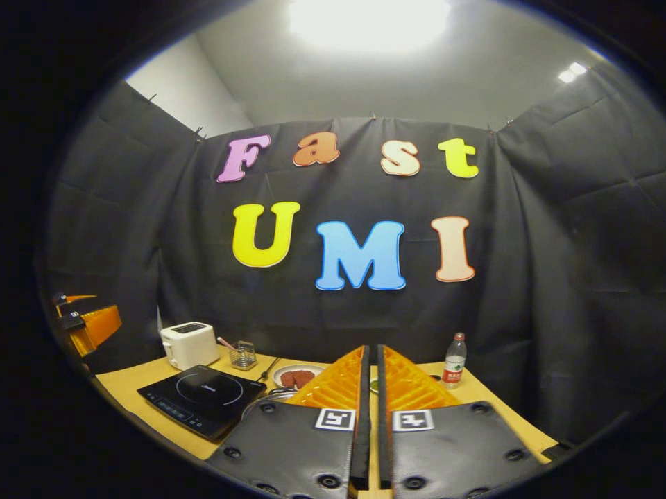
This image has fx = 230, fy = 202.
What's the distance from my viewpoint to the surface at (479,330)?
About 716 mm

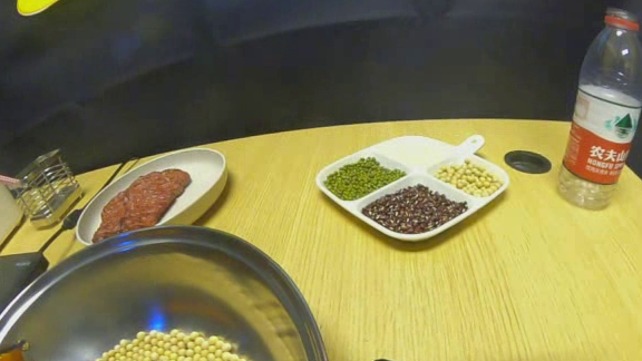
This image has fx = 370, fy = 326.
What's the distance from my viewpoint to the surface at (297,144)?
About 524 mm

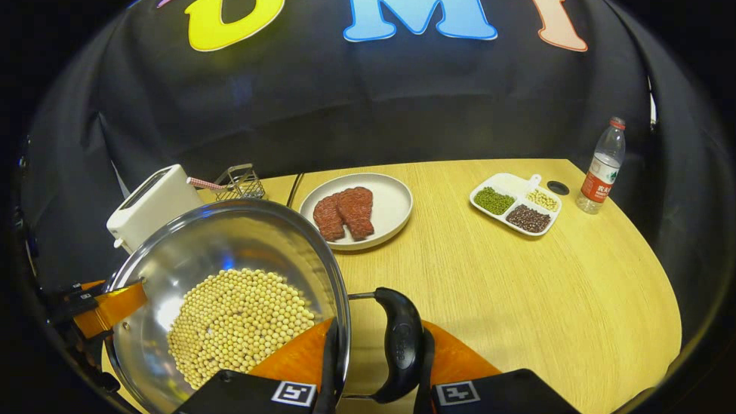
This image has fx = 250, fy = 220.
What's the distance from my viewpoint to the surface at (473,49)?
About 408 mm

